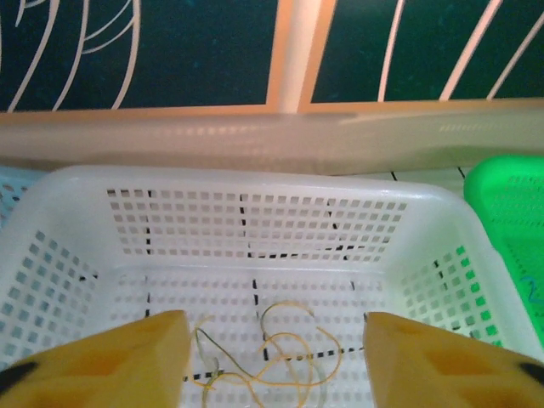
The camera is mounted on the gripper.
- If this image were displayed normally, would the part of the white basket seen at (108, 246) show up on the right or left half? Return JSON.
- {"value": "left"}
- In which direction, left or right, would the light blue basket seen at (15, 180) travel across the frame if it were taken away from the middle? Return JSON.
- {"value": "left"}
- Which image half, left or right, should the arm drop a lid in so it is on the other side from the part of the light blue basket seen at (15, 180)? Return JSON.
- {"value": "right"}
